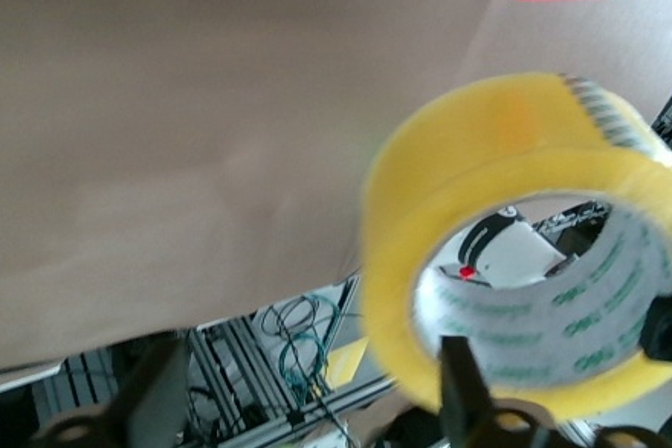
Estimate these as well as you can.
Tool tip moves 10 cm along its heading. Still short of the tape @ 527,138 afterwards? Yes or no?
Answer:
No
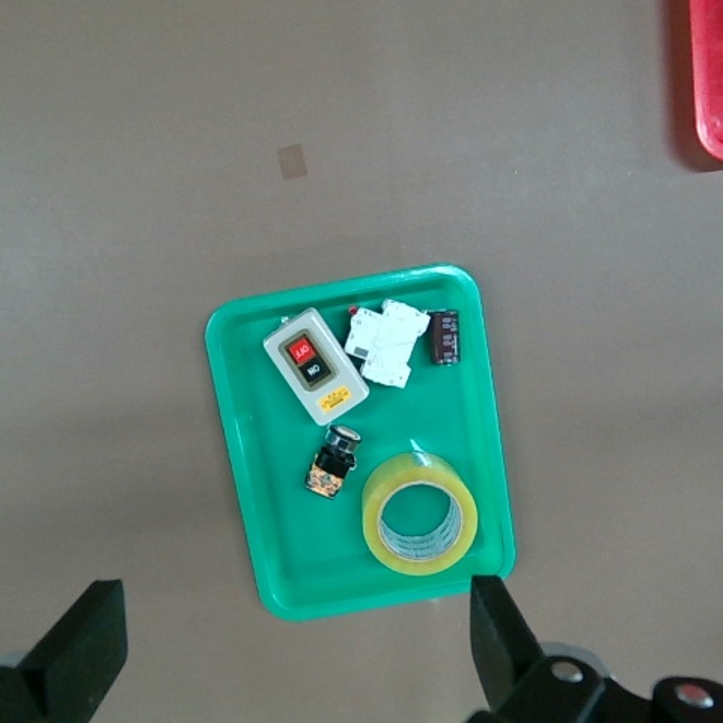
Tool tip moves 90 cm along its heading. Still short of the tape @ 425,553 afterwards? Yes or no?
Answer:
No
